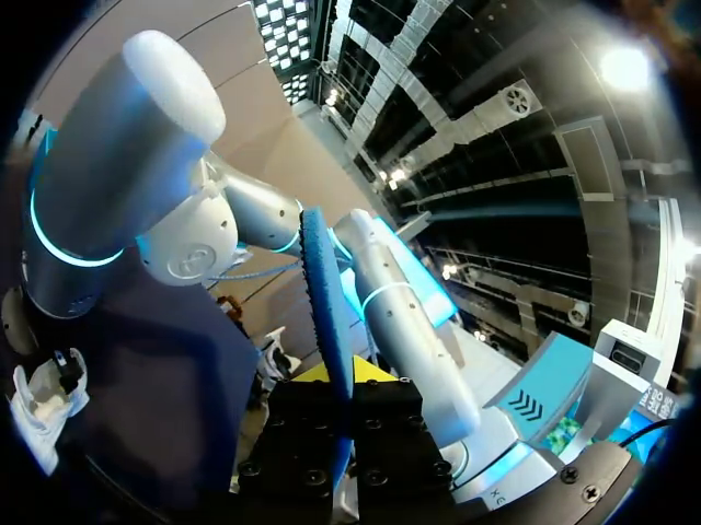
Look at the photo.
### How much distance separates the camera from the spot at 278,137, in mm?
2149 millimeters

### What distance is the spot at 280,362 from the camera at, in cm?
161.6 centimeters

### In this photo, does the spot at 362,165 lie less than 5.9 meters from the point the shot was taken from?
no

